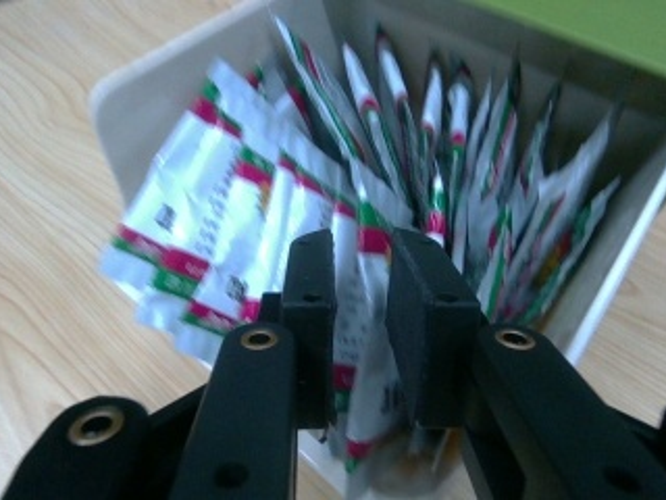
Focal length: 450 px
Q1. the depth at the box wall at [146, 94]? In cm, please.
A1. I'd estimate 13.3 centimetres.

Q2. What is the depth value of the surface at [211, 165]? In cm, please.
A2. Approximately 14.3 centimetres.

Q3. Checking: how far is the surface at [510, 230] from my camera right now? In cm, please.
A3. Roughly 12.9 centimetres.

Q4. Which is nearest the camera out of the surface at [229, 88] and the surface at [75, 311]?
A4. Closer: the surface at [229, 88]

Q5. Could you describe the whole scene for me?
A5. A pale, open container full of small white packets with red and green bands sits on a light wood-grain surface. Two black gripper fingers reach in from the bottom of the view, close to the packets. Part of something green shows in the top right corner.

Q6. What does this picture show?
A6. It shows a black gripper over an open container filled with many small white, red and green packets.

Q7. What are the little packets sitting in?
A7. The packets are in a pale, open container.

